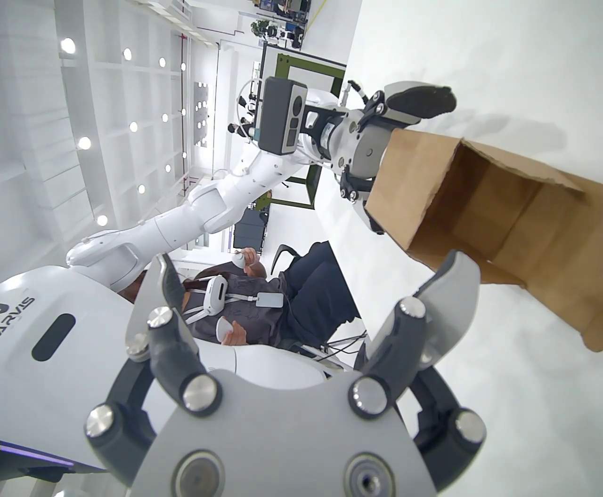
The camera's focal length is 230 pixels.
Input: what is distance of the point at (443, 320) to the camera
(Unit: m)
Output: 0.073 m.
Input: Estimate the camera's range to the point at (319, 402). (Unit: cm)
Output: 5.6 cm.
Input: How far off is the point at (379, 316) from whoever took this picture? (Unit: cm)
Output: 32.6 cm.
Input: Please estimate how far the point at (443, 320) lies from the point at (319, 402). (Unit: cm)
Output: 5.0 cm.
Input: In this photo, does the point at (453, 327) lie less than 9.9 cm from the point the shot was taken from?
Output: Yes.
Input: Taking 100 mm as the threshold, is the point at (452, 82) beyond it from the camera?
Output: Yes.
